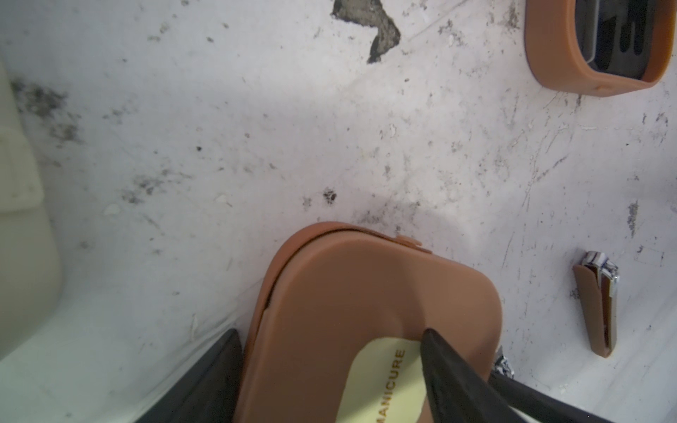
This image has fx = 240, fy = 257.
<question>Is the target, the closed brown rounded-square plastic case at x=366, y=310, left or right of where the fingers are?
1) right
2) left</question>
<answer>1) right</answer>
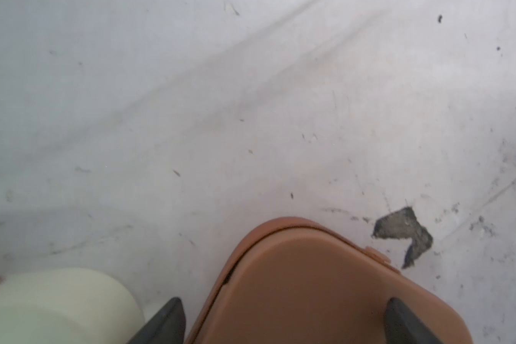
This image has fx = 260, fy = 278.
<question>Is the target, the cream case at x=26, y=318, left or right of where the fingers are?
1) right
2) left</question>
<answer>2) left</answer>
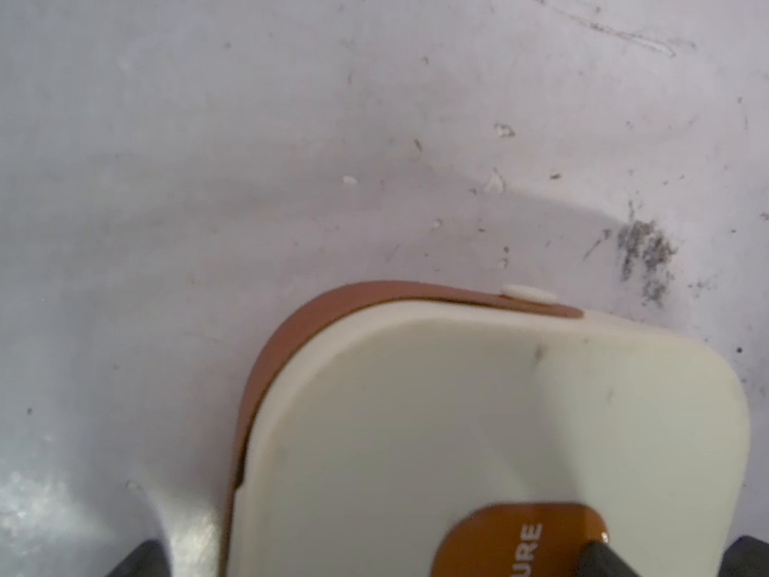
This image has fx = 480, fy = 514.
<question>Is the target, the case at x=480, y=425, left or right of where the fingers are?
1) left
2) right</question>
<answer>2) right</answer>
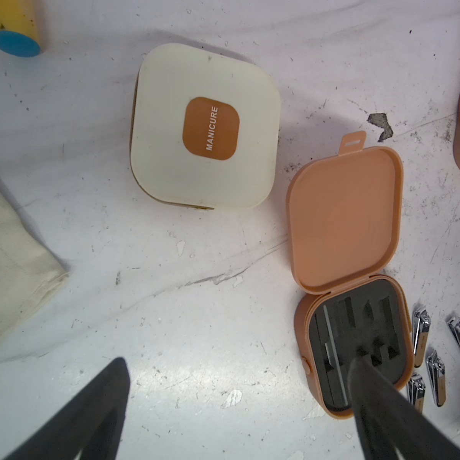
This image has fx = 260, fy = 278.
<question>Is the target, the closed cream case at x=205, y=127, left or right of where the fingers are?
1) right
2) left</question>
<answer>2) left</answer>
